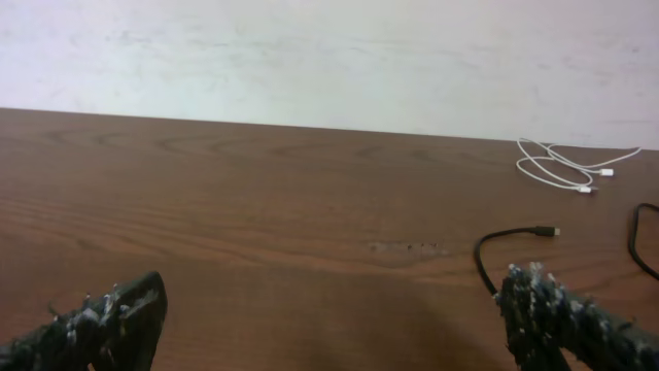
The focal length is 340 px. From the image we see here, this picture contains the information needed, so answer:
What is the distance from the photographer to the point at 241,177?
0.466 m

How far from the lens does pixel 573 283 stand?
12.39 inches

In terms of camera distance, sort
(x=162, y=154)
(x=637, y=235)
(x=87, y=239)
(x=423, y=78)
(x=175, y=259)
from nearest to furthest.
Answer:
(x=175, y=259) → (x=87, y=239) → (x=637, y=235) → (x=162, y=154) → (x=423, y=78)

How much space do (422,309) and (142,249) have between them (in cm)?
28.1

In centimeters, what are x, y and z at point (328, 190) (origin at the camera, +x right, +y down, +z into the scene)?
(0.3, 0.8, 44.3)

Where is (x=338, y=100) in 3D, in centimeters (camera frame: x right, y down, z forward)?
(2.1, -14.8, 59.4)

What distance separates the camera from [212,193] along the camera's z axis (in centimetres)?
43.2

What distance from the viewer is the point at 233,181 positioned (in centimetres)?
45.5

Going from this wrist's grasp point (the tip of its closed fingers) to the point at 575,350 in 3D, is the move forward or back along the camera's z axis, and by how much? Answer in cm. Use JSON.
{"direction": "back", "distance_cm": 3.1}

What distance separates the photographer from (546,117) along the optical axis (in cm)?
57.3

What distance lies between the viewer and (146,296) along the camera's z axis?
0.089m

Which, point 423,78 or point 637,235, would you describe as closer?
point 637,235

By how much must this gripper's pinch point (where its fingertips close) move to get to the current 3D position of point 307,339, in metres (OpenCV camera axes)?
(-0.015, 0.088, 0.168)

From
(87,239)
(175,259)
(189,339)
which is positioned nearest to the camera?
(189,339)

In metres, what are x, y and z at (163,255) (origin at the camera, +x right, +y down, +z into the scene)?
(-0.165, 0.072, 0.337)

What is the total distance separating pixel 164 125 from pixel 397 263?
50.1cm

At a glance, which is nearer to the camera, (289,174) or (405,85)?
(289,174)

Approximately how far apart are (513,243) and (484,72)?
313 mm

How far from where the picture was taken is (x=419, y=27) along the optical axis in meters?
0.520

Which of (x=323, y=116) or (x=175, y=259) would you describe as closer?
(x=175, y=259)

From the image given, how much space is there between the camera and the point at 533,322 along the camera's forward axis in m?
0.076

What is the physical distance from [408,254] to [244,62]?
426 millimetres

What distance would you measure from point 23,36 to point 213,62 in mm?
343

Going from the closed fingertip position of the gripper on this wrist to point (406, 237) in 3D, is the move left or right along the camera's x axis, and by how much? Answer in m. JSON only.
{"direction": "right", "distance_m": 0.088}

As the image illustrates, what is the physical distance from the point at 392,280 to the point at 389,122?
358 millimetres

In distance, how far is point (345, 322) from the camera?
10.90 inches

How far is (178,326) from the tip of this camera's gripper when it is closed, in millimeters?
227
